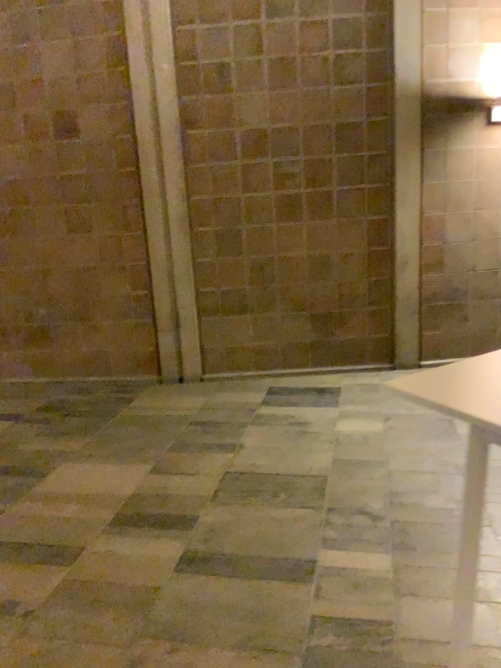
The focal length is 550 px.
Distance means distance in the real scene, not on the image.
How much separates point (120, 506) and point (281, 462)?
969mm

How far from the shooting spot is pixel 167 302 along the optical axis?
4.73 meters

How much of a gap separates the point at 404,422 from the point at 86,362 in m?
2.82

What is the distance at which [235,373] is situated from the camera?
4.93 m

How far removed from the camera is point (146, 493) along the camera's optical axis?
3.02 meters

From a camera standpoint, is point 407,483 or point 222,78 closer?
point 407,483

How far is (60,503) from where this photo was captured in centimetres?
296

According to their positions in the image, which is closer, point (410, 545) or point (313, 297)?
point (410, 545)

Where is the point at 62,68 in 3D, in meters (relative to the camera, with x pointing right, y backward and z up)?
(-1.49, -4.43, 2.07)

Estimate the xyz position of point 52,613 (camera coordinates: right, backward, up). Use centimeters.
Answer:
(-76, -214, -111)

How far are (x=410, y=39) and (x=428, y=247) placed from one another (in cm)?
163

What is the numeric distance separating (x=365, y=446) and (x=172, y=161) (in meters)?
2.67

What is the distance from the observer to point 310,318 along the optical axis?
15.6 feet

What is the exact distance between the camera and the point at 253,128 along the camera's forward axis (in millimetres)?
4422

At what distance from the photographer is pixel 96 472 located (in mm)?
3301

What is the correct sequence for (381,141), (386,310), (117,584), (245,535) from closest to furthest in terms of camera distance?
(117,584) → (245,535) → (381,141) → (386,310)

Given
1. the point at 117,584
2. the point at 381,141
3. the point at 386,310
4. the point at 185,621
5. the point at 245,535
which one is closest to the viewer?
the point at 185,621

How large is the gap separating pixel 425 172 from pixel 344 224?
775 millimetres

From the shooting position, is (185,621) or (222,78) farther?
(222,78)

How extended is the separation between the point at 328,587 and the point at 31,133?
4130 mm

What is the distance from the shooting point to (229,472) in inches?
126

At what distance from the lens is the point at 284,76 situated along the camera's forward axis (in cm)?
434

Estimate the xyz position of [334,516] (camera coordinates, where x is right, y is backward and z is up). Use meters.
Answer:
(0.41, -2.67, -0.92)
